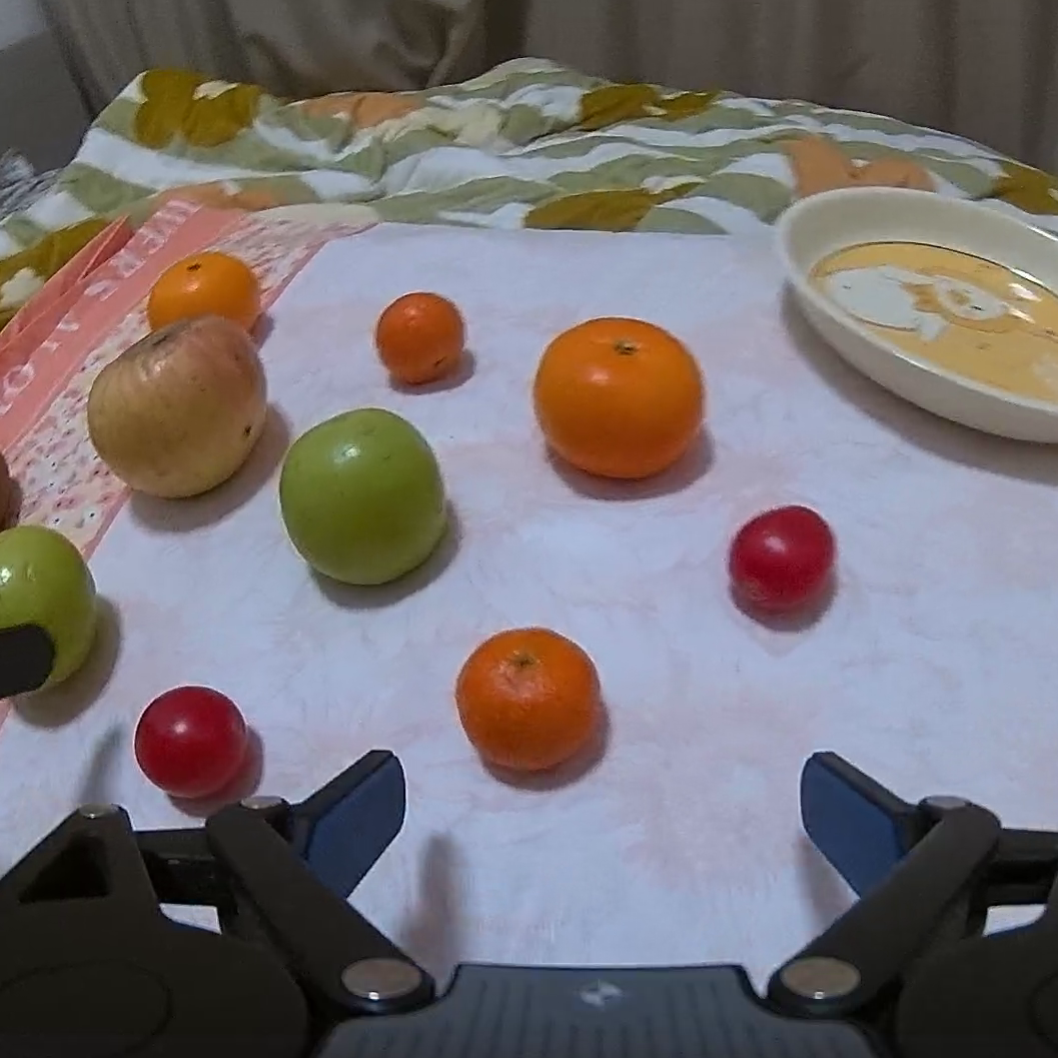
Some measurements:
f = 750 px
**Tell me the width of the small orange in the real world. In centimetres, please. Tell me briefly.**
Approximately 3.6 cm.

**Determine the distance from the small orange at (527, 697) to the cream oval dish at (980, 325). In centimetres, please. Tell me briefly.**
Somewhere around 28.6 cm.

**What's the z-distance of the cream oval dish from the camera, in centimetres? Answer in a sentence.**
I'd say 31.2 cm.

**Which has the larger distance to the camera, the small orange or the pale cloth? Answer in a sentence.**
That would be the pale cloth.

